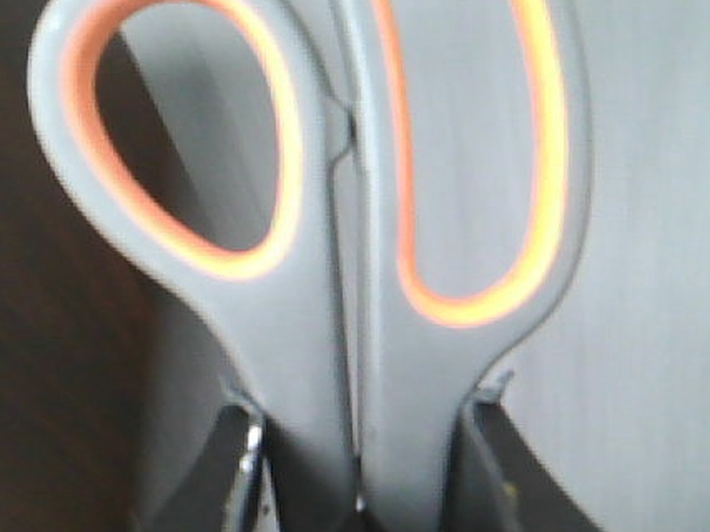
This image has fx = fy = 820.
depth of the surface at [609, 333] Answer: approx. 0.369 m
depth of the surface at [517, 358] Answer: approx. 0.371 m
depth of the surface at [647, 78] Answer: approx. 0.433 m
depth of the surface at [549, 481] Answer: approx. 0.089 m
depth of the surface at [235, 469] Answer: approx. 0.093 m
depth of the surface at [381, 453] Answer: approx. 0.105 m
